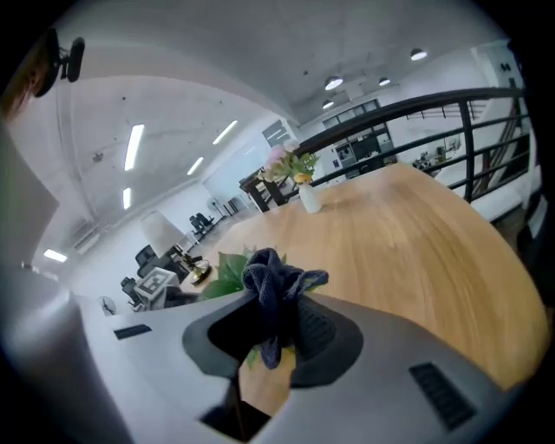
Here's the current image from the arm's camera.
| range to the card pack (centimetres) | Not in view. |
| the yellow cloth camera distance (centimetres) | Not in frame. |
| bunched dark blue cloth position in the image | <273, 282> |
